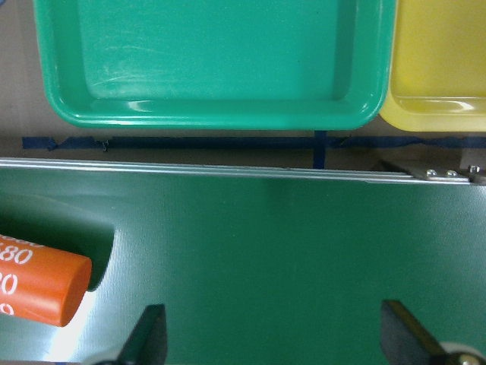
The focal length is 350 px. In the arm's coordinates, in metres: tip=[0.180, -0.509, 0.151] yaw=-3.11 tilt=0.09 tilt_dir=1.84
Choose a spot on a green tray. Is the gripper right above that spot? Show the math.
Green tray: pixel (171, 64)
Going straight down, the gripper lands at: (259, 242)
Gap right in the image ≈ -0.063 m
Gap up in the image ≈ 0.126 m
Image right, in the arm's axes = (cos(yaw), sin(yaw)) = (cos(-3.11), sin(-3.11)) = (-1.000, -0.032)
Image up, in the arm's axes = (-sin(yaw), cos(yaw)) = (0.032, -1.000)
Move = gap right * image right + gap up * image up = -0.063 * (-1.000, -0.032) + 0.126 * (0.032, -1.000) = (0.067, -0.124) m
New position = tip + move = (0.180, -0.509) + (0.067, -0.124) = (0.247, -0.633) m
Distance to move = sqrt(0.067^2 + (-0.124)^2) = 0.141 m
Lined up (within 0.02 m)? 0.141 >= 0.02, so no
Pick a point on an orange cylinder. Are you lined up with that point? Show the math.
Orange cylinder: pixel (44, 280)
Going straight down, the gripper lands at: (259, 242)
Gap right in the image ≈ -0.135 m
Gap up in the image ≈ -0.012 m
Image right, in the arm's axes = (cos(yaw), sin(yaw)) = (cos(-3.11), sin(-3.11)) = (-1.000, -0.032)
Image up, in the arm's axes = (-sin(yaw), cos(yaw)) = (0.032, -1.000)
Move = gap right * image right + gap up * image up = -0.135 * (-1.000, -0.032) + (-0.012) * (0.032, -1.000) = (0.135, 0.016) m
New position = tip + move = (0.180, -0.509) + (0.135, 0.016) = (0.315, -0.493) m
Distance to move = sqrt(0.135^2 + 0.016^2) = 0.136 m
Lined up (within 0.02 m)? 0.136 >= 0.02, so no
